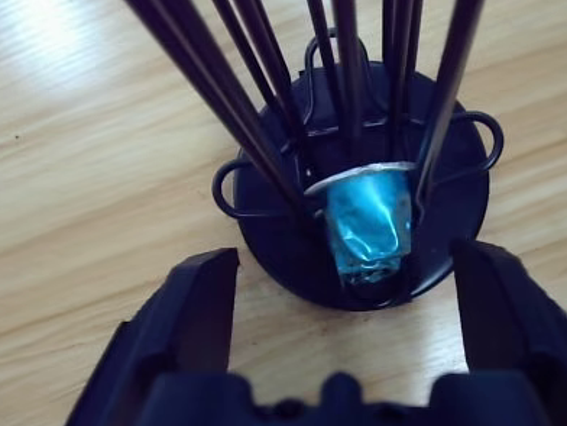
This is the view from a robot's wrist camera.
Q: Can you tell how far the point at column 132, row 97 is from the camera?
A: Roughly 22.9 centimeters from the viewpoint.
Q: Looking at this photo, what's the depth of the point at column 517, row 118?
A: It's about 18.6 centimeters away.
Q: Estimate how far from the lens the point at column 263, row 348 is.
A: Estimated at 18.5 centimeters.
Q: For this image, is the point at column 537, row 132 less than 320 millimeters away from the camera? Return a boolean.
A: True
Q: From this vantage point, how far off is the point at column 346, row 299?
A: It's 17.6 centimeters away.
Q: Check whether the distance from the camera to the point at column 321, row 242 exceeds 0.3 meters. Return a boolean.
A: False
